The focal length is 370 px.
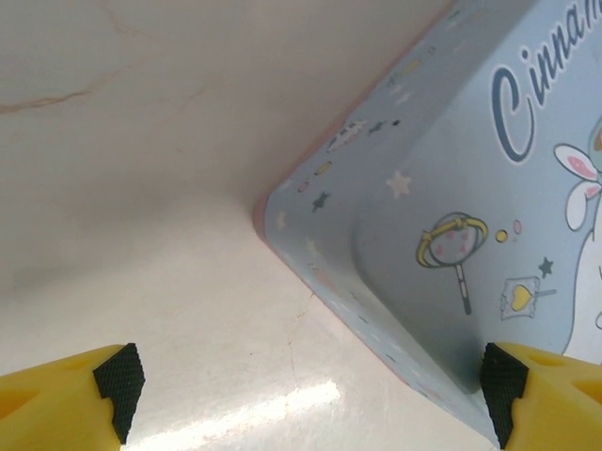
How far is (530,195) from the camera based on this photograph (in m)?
0.111

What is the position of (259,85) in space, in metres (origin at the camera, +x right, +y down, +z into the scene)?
(-0.016, -0.052, 0.139)

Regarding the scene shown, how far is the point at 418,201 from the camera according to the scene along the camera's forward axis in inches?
3.60

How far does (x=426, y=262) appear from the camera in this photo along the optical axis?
0.091 metres

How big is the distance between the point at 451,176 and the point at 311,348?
9.5 centimetres

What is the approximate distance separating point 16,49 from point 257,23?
77mm

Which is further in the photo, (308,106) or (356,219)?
(308,106)

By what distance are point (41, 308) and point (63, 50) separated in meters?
0.080

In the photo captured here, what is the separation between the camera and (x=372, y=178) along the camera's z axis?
94 millimetres

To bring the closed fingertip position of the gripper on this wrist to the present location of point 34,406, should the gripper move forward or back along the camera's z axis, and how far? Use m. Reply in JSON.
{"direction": "back", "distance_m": 0.030}

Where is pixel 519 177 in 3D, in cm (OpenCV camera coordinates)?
(6.5, -1.4, 11.0)

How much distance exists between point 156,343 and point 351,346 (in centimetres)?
8.2

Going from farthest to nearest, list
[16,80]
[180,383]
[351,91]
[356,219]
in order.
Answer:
[351,91], [180,383], [16,80], [356,219]

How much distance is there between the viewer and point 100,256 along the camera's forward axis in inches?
4.74

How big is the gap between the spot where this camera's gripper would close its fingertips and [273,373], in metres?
0.063

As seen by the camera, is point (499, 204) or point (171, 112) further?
point (171, 112)

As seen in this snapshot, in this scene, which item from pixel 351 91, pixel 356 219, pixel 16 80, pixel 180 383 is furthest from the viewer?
pixel 351 91

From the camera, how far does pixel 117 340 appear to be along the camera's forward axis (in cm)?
12.4

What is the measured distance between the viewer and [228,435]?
0.143m

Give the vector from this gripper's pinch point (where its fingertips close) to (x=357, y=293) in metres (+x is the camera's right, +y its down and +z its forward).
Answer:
(0.013, -0.017, 0.005)

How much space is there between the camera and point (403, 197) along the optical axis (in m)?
0.090

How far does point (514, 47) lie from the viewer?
11.2 centimetres

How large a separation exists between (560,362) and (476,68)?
0.080 m

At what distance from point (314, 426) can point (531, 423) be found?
0.106 meters

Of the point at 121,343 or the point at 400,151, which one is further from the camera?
the point at 121,343

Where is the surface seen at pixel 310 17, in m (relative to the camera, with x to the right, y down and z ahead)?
(0.004, -0.083, 0.146)

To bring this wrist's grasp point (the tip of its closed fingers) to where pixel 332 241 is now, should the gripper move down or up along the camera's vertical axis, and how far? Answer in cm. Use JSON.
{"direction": "up", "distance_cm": 3.1}
